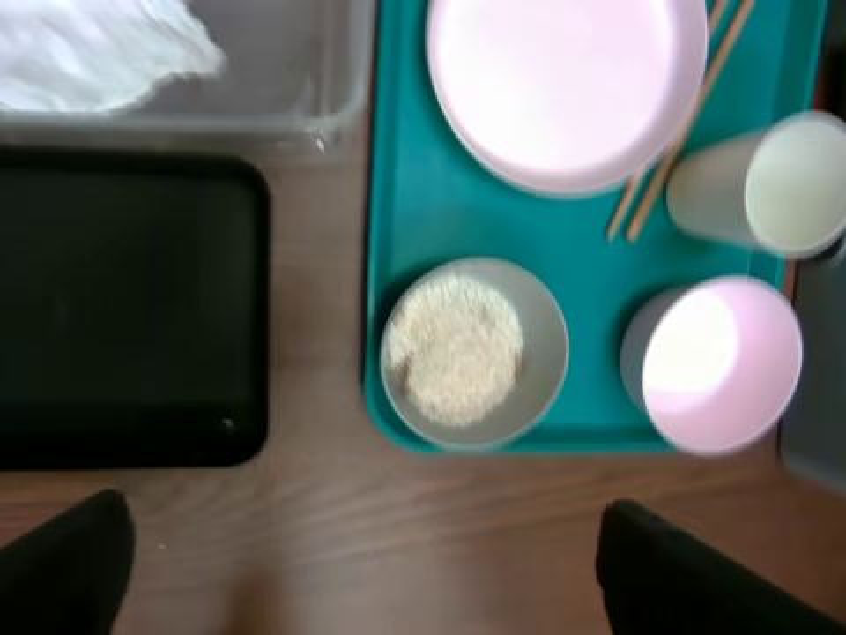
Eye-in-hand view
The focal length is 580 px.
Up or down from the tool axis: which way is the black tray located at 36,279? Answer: down
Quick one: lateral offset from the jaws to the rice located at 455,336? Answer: right: 60 millimeters
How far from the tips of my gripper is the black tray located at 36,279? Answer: 337 millimeters
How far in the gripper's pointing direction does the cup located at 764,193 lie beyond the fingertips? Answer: 255 millimeters
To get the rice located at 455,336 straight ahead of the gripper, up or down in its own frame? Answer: down
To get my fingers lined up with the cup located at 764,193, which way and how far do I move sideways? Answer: right: 228 millimeters
